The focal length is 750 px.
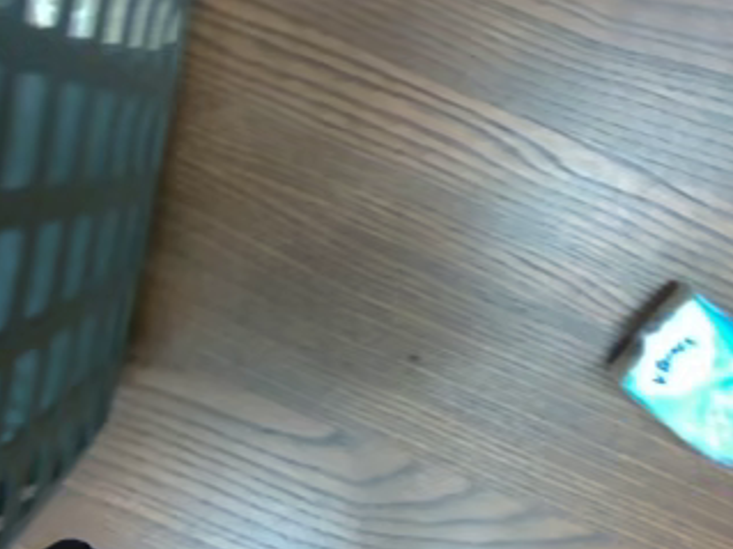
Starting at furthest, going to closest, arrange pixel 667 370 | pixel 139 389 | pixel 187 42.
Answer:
pixel 139 389 → pixel 187 42 → pixel 667 370

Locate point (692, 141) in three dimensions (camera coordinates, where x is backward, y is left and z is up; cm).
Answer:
(-32.0, -14.1, 5.8)

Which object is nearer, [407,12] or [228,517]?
[407,12]

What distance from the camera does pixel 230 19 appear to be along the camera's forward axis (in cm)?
33.1

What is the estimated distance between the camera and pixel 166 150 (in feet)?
1.12

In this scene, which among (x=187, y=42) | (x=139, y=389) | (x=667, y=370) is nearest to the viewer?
(x=667, y=370)

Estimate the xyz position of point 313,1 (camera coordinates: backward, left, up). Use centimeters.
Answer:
(-32.7, 2.2, 11.6)

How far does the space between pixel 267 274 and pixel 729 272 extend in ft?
0.68

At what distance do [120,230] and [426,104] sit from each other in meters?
0.14

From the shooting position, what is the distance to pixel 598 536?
347 mm

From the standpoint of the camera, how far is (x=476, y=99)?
0.33 metres

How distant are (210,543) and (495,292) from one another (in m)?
0.19

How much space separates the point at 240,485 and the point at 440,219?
0.16 m

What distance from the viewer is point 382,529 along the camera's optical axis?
14.03 inches

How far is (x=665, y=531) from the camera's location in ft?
1.13

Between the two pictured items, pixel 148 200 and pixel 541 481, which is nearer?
pixel 148 200

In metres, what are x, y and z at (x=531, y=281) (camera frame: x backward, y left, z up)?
(-0.334, -0.075, -0.003)

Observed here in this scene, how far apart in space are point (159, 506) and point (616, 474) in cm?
22.2

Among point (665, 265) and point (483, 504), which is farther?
point (483, 504)

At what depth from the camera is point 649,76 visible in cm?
31.8

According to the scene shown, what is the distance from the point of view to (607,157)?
324mm

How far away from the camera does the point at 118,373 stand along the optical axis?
0.33 meters

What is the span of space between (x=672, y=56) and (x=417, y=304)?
0.15m
